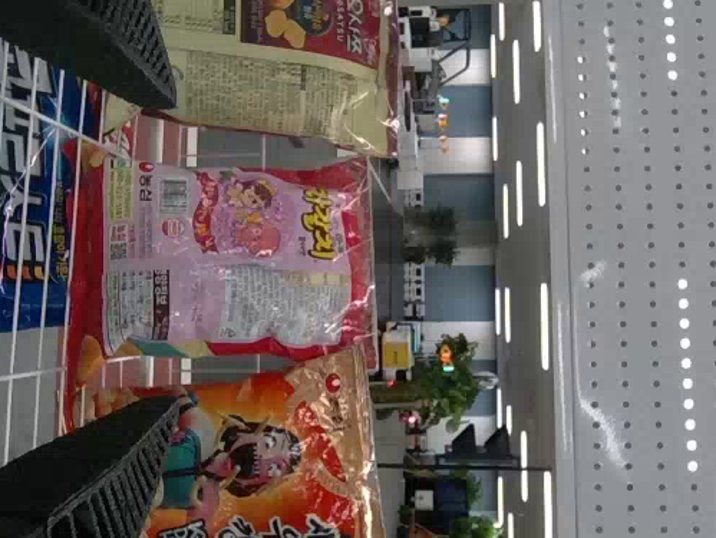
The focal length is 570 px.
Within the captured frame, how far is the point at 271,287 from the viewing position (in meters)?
0.415

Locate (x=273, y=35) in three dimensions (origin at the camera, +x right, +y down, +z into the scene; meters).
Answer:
(-0.065, -0.182, 0.438)

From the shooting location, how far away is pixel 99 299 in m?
0.383

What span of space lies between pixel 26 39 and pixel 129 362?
0.389 meters

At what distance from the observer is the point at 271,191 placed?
0.426m

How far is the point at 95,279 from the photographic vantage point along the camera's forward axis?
38.6cm

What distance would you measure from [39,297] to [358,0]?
1.126 feet

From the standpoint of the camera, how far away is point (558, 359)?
446 millimetres

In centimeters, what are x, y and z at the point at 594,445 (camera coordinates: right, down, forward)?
(18.8, 14.1, 43.9)

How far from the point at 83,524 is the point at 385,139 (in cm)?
41.3

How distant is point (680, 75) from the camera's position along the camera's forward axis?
44.5 centimetres

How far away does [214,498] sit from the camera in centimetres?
41.4

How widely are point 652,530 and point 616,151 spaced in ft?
1.000

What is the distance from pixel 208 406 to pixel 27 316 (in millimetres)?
151

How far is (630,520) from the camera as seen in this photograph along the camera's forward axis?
1.416 ft

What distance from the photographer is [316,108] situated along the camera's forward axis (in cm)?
45.2

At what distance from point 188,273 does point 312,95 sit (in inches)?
6.69

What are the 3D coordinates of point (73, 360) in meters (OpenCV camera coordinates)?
(-0.188, 0.061, 0.393)
